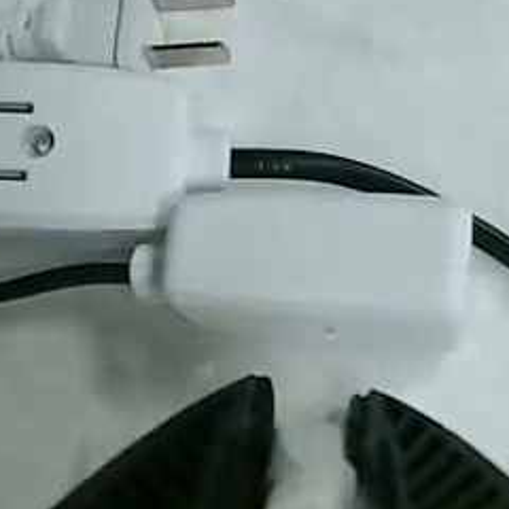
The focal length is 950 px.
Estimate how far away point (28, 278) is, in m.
0.170
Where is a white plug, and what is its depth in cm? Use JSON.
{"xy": [11, 145], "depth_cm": 16.2}
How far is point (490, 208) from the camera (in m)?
0.180
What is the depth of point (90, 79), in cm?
16.5
